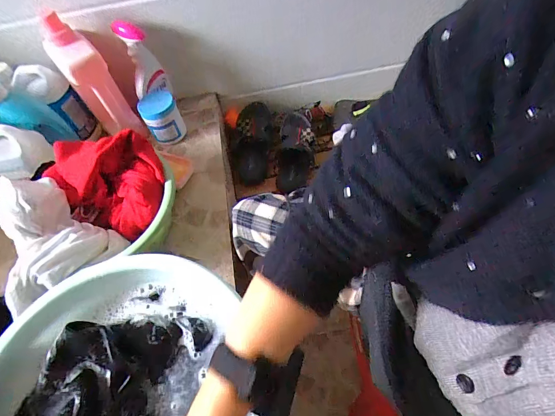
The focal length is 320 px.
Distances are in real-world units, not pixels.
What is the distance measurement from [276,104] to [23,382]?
92.2cm

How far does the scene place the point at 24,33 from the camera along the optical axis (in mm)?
711

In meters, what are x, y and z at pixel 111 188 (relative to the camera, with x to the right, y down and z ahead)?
(-0.342, -0.040, 0.655)

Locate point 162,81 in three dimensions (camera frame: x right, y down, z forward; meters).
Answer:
(-0.306, -0.336, 0.853)

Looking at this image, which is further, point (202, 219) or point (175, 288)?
point (202, 219)

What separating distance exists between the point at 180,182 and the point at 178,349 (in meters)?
0.41

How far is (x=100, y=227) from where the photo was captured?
0.63 m

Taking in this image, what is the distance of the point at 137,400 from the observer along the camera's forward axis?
430 millimetres

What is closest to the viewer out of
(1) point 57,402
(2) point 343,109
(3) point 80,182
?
(1) point 57,402

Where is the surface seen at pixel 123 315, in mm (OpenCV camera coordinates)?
(-247, 172, 510)

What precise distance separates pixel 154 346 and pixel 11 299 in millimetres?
261

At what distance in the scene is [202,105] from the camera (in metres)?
0.93

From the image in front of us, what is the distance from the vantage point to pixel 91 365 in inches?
17.58

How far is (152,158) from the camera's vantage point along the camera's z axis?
25.05 inches

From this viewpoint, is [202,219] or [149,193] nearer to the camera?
[149,193]

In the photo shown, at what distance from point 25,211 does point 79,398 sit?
34.3 centimetres

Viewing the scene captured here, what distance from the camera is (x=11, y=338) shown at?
45.8 centimetres

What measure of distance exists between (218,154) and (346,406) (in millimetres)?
697

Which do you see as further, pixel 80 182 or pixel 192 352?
pixel 80 182

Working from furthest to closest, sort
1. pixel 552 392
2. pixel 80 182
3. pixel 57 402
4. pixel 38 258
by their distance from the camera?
pixel 80 182
pixel 38 258
pixel 57 402
pixel 552 392

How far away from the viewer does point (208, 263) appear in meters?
0.66

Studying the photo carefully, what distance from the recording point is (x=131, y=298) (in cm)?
52.2

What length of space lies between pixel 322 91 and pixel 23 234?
0.98 m
